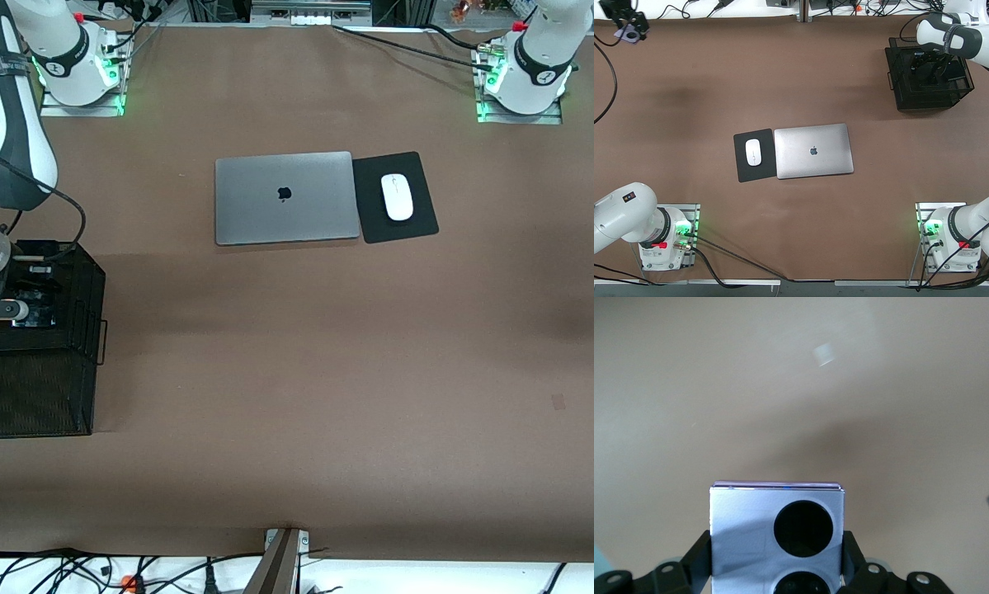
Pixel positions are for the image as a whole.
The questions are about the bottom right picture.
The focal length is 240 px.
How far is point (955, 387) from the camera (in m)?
0.396
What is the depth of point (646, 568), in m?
0.603
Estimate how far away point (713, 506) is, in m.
0.126
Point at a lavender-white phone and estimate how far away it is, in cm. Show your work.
Position in the image: (776, 534)
Edges: (711, 537), (841, 537)
Size in the image = 841 - 711 = 130 px
True size ≈ 6.9 cm
Distance = focal length * true size / size in the image = 240 * 6.9 / 130 = 12.7 cm
